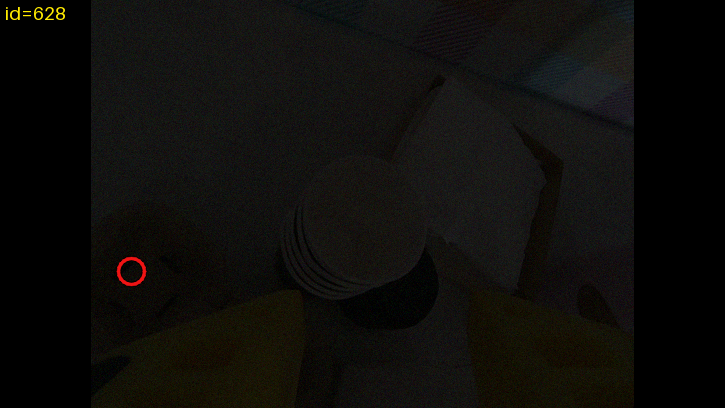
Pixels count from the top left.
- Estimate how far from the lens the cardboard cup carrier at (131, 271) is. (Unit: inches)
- 13 inches
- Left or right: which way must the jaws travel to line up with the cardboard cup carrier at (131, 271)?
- left
